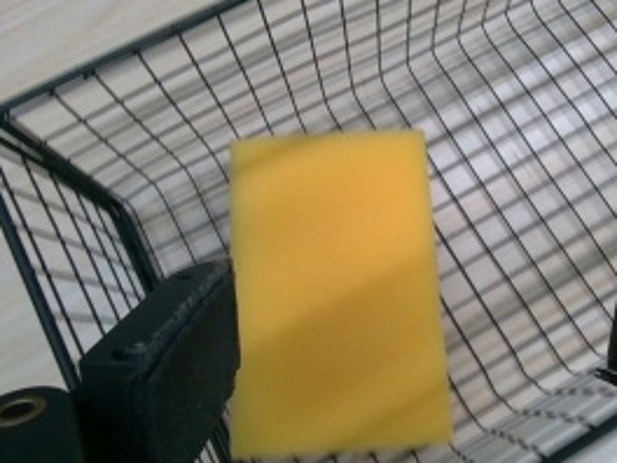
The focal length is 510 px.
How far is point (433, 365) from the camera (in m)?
0.159
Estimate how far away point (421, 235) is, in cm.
17.1
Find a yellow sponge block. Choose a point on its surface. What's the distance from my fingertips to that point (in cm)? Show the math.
Where the fingertips would meet: pixel (424, 288), depth: about 11.4 cm
Yellow sponge block: pixel (342, 377), depth: about 15.8 cm
Ahead = object depth - fingertip depth = 15.8 - 11.4 = 4.4 cm
Right of the fingertips: about -2.2 cm
Down from the fingertips: about 3.1 cm
Straight-line distance = sqrt(ahead^2 + right^2 + down^2) = sqrt(4.4^2 + (-2.2)^2 + 3.1^2) = 5.8 cm
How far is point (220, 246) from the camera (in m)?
0.204
